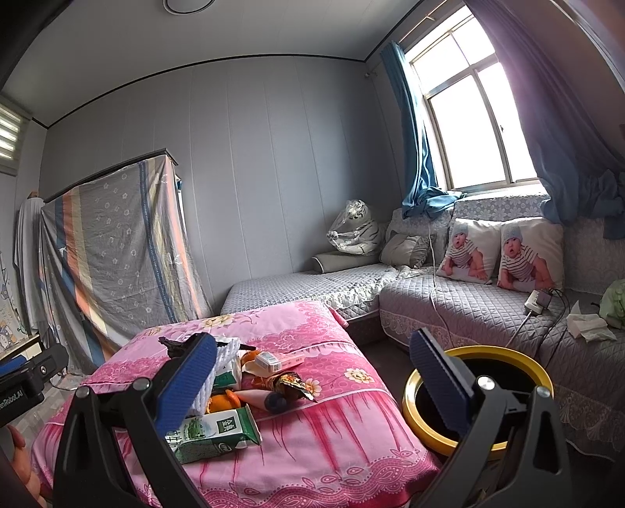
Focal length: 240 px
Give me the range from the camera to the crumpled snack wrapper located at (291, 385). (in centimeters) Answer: I'd say 29.8 cm.
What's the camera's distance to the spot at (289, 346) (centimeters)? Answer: It's roughly 51.8 cm from the lens.
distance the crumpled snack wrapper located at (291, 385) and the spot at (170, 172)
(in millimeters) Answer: I'd say 1809 mm.
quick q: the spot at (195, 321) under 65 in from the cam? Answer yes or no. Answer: Yes.
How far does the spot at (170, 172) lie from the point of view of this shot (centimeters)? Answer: Roughly 148.6 cm from the viewpoint.
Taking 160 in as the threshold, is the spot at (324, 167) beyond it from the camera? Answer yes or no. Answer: No.
